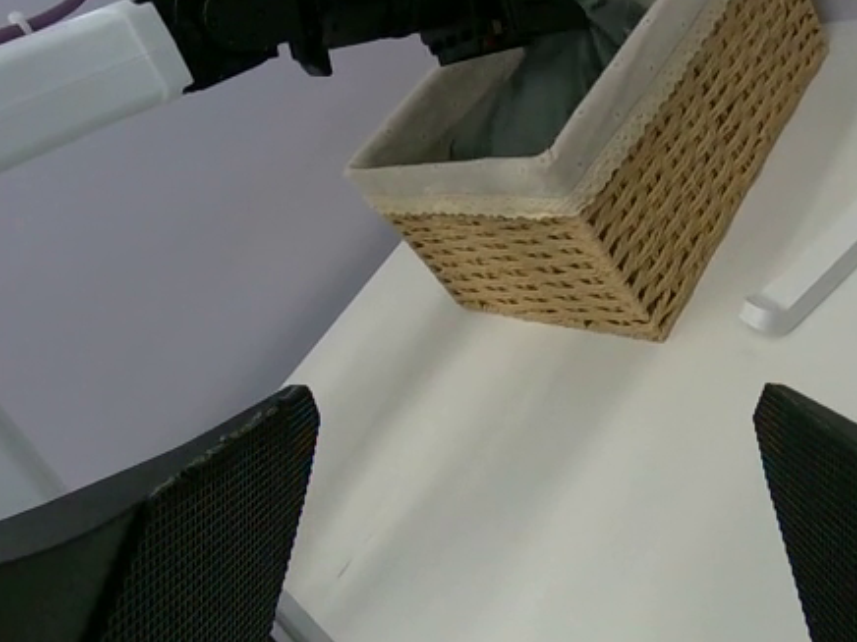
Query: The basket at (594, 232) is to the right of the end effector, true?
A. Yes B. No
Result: A.
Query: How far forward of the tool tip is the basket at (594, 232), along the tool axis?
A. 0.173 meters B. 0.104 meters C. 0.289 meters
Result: C.
